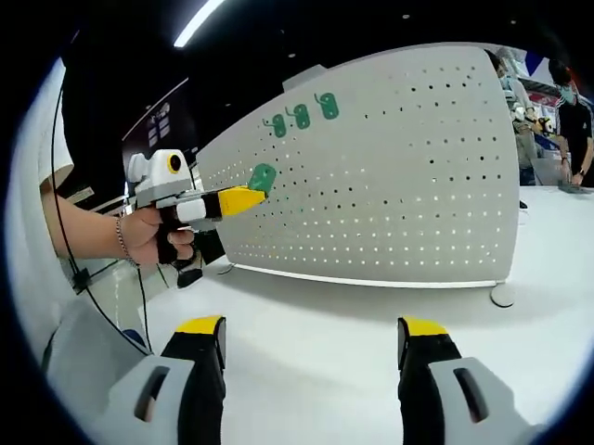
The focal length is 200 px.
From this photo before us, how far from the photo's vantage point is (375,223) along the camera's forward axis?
297mm

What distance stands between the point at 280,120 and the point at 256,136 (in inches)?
2.72

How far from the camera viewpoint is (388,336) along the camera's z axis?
0.22 m

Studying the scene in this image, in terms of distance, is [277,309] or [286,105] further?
[277,309]

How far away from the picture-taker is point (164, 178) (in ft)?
0.61

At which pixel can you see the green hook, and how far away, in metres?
[263,176], 0.199 metres

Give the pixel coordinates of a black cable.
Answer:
(91, 296)

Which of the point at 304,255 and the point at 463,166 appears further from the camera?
the point at 304,255

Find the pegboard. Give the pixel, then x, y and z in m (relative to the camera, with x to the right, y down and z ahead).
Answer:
(399, 185), at (0.130, -0.059, 0.254)

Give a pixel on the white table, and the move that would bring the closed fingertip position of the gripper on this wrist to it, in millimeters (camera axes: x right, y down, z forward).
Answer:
(316, 306), offset (3, 85, 199)

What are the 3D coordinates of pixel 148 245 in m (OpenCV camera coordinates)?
(-0.213, 0.024, 0.198)

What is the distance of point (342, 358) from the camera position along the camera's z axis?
206mm

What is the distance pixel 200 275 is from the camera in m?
0.56

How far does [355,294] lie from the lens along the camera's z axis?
331 millimetres

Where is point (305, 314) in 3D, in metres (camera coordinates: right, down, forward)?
(-0.004, 0.149, 0.311)

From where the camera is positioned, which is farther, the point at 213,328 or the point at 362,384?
the point at 362,384

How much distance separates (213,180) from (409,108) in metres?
0.49

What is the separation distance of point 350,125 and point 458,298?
0.32m

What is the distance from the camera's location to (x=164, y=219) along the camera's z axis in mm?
190

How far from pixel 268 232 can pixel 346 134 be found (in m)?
0.27

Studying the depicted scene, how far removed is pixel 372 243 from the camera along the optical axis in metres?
0.31
